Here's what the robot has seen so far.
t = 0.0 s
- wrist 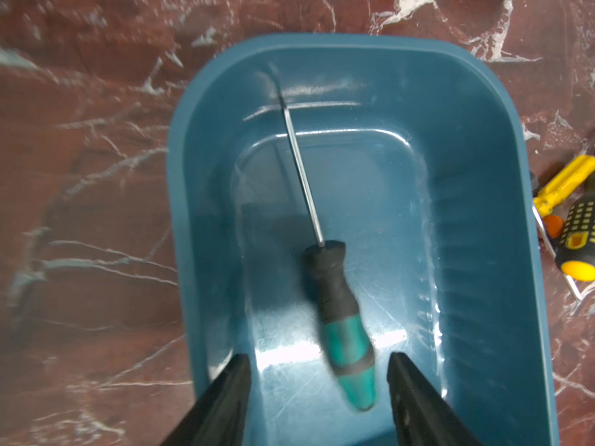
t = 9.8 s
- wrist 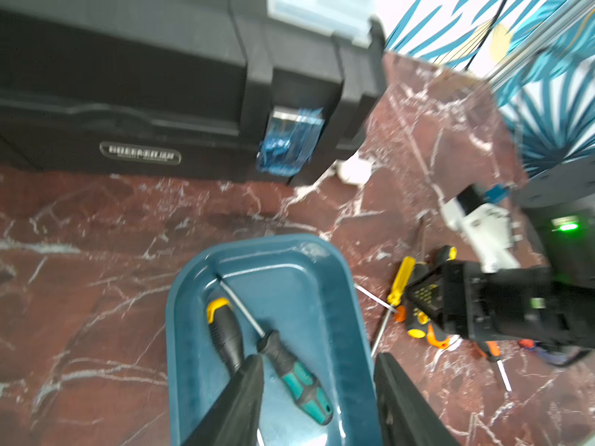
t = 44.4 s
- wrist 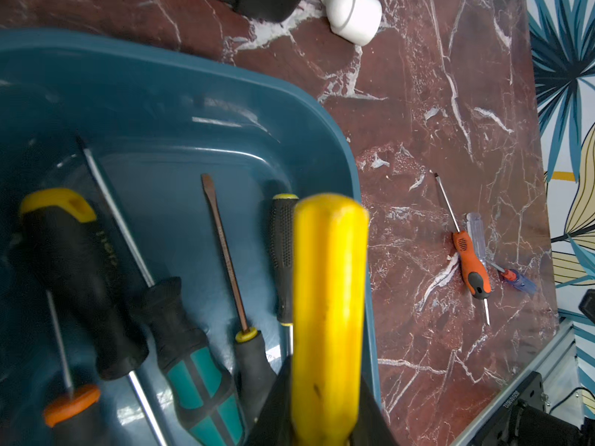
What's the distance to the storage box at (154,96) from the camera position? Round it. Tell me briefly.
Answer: About 12 cm.
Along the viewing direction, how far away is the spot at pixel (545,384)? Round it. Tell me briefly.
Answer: Its depth is about 40 cm.
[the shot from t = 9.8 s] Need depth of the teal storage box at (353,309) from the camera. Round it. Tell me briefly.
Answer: About 25 cm.
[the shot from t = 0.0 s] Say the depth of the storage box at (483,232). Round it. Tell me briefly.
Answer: Approximately 14 cm.
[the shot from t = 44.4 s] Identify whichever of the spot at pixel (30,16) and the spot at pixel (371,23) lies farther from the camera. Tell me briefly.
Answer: The spot at pixel (371,23) is the more distant one.
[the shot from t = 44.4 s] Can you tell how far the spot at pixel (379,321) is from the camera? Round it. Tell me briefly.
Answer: The camera is 23 cm from the spot at pixel (379,321).
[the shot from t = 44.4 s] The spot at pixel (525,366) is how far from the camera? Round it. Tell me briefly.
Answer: About 38 cm.
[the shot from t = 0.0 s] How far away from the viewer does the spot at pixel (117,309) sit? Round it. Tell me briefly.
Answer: Roughly 15 cm.
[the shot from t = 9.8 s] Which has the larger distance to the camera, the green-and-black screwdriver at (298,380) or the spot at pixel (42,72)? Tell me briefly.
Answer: The green-and-black screwdriver at (298,380) is deeper.
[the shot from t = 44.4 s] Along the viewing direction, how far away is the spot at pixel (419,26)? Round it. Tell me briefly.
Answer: Around 28 cm.
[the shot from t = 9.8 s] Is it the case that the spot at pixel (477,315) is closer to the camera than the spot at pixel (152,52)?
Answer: no
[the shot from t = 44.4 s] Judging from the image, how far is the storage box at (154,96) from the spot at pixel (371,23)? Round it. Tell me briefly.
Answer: They're about 19 cm apart.
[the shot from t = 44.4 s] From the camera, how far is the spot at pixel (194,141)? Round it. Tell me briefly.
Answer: Maybe 16 cm.
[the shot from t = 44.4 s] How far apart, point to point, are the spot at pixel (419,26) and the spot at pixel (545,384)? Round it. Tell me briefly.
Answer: About 58 cm.
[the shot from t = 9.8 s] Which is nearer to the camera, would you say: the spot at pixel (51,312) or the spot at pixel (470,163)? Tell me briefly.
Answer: The spot at pixel (51,312) is the nearer one.
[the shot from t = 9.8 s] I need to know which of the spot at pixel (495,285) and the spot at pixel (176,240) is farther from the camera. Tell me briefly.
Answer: The spot at pixel (176,240) is further away.
